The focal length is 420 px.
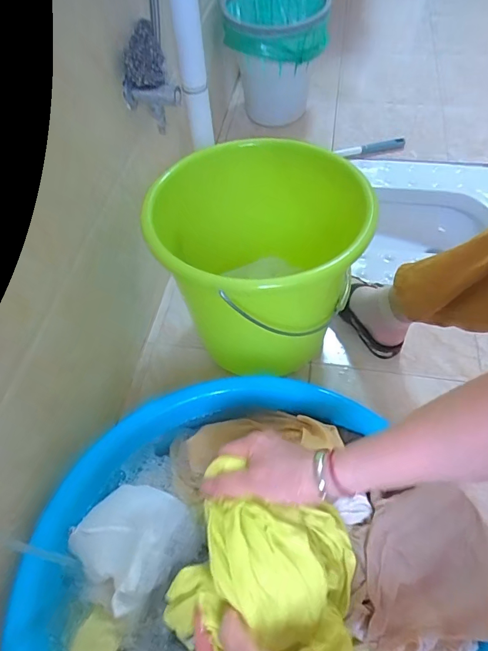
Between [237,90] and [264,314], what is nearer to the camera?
[264,314]

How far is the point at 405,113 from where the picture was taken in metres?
1.169

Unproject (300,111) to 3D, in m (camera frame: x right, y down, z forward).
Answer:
(0.165, -0.629, 1.244)

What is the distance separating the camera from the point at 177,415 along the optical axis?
57.8 cm

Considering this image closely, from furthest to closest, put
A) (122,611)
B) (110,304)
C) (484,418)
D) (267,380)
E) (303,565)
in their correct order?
(110,304), (267,380), (122,611), (303,565), (484,418)

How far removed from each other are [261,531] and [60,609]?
0.278 meters

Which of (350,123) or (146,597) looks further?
(350,123)

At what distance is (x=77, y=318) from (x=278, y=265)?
1.304 ft

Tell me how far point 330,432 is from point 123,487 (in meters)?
0.271

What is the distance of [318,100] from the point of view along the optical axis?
121.1cm

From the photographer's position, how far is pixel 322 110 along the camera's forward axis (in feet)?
4.051

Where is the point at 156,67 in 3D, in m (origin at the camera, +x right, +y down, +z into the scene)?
(-0.127, -0.376, 0.617)

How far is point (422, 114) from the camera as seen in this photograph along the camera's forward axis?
3.832ft

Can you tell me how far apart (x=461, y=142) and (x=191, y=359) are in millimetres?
955

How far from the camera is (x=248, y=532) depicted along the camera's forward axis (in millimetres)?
372

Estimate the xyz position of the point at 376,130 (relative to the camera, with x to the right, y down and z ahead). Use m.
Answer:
(0.373, -0.548, 1.189)

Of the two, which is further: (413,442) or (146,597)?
(146,597)

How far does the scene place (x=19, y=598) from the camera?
45.6cm

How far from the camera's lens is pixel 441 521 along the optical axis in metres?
0.432

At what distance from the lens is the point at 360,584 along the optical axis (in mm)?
420

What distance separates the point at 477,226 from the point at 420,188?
0.170 meters

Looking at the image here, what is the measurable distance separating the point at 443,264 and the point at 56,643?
613 millimetres

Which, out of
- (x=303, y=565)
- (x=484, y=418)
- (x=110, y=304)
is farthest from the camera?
(x=110, y=304)
